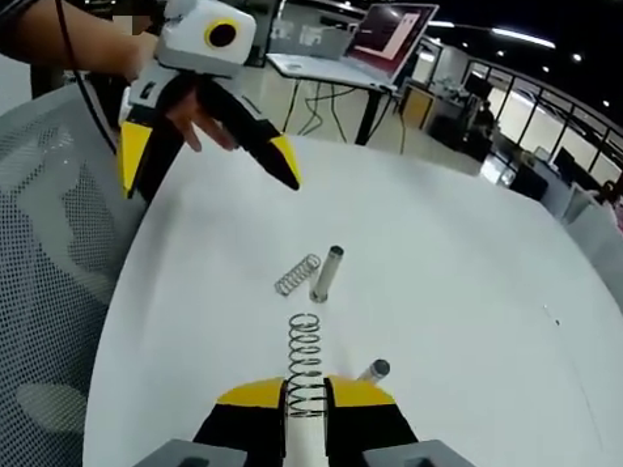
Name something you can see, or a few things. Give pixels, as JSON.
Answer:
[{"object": "mesh chair", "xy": [12, 289]}]

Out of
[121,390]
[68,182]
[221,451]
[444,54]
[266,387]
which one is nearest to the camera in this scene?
[221,451]

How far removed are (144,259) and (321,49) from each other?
5579 millimetres

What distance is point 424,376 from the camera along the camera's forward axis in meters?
0.20

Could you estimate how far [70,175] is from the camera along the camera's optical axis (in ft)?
0.58

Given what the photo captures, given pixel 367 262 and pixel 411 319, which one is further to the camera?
pixel 367 262

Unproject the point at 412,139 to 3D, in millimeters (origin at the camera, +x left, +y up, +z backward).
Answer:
(-1615, 1521, -4052)

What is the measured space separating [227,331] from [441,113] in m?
5.26

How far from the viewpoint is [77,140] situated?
0.18 m

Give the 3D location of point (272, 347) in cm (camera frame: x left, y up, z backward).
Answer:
(2.9, -8.7, -19.8)

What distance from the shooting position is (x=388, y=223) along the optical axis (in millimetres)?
380

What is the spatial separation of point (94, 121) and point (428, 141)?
192.52 inches

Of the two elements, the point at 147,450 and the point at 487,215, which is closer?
the point at 147,450

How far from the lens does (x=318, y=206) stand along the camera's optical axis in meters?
0.37

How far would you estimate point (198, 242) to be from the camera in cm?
26.7

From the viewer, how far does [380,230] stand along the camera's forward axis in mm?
358

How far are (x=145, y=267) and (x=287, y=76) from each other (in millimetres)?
457

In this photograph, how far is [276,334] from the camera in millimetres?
208
